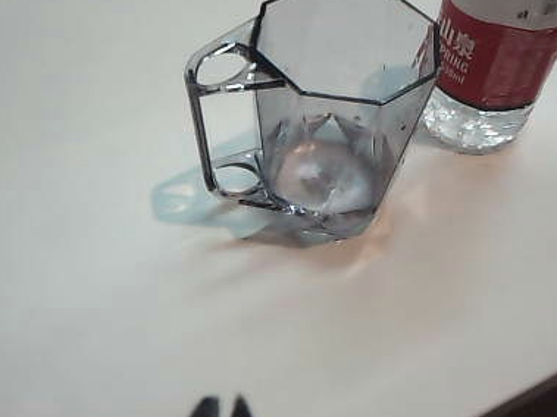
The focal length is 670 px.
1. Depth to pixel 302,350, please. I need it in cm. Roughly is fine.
about 30 centimetres
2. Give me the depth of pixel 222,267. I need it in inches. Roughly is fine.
about 13 inches
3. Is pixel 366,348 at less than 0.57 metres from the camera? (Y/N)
Y
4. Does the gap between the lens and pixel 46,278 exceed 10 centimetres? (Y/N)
Y
